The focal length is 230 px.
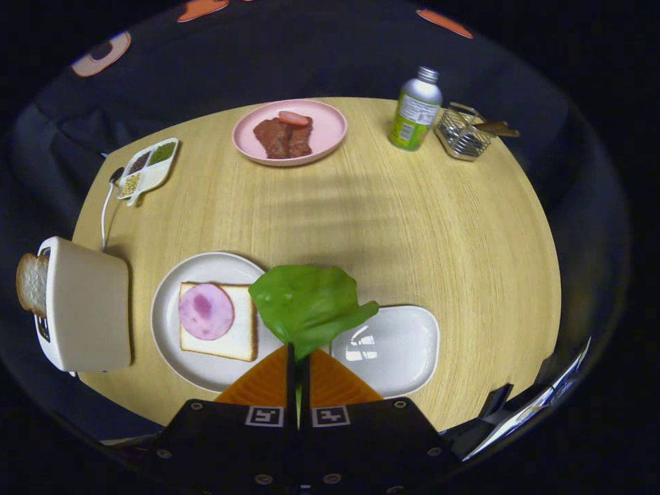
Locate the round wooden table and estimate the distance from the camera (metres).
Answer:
(403,227), 0.309 metres

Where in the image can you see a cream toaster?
(87, 309)

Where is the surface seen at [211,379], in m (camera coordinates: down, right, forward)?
(0.201, -0.151, 0.219)

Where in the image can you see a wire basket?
[462,134]

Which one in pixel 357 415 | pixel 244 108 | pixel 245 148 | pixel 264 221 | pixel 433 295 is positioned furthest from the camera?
pixel 244 108

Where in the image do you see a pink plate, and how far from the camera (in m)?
(328, 137), 0.365 m

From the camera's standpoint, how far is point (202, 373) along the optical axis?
0.727 ft

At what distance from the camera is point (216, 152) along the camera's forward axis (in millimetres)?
369

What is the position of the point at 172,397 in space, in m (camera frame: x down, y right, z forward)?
(0.266, -0.232, 0.204)

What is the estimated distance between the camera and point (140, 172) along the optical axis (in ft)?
1.113

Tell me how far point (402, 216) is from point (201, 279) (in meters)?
0.301

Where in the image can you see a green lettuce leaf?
(308, 302)

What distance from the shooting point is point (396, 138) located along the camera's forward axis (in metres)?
0.350

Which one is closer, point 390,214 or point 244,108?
point 390,214

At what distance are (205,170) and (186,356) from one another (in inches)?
14.44

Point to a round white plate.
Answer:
(177, 281)

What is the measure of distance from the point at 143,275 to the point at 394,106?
0.680 metres

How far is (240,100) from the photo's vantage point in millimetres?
479

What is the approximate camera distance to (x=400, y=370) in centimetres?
23.5

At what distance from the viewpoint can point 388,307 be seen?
262 millimetres

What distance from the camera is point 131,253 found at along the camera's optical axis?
291 mm

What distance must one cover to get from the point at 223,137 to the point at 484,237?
0.540 metres

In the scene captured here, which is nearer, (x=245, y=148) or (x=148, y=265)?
(x=148, y=265)
